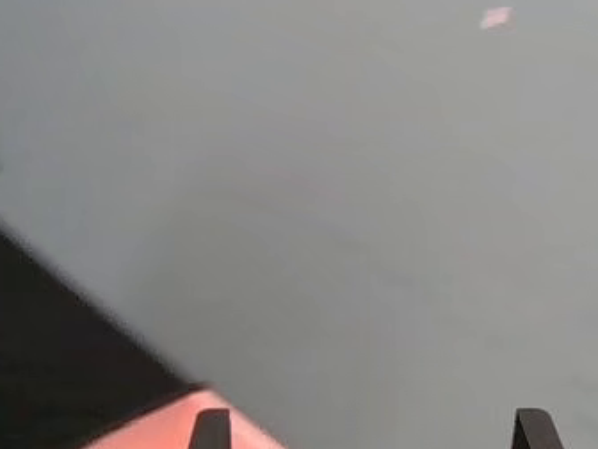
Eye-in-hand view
When the spot at pixel x=61, y=421 and the spot at pixel x=440, y=159 are compared by camera distance, the farther is the spot at pixel x=61, y=421.
When the spot at pixel x=267, y=196 and the spot at pixel x=518, y=113 are compared by camera distance, the farther is the spot at pixel x=267, y=196.
When the spot at pixel x=194, y=216 and the spot at pixel x=460, y=423 are compared by camera distance, the farther is the spot at pixel x=194, y=216.
From the look of it, the spot at pixel x=305, y=246 is 0.53 m from the camera.
The distance separating the spot at pixel x=267, y=196 and the spot at pixel x=305, y=246 is roughly 0.05 m.
Measured in 3D, the distance from the spot at pixel x=440, y=159 to the spot at pixel x=61, y=421 is 0.33 m.
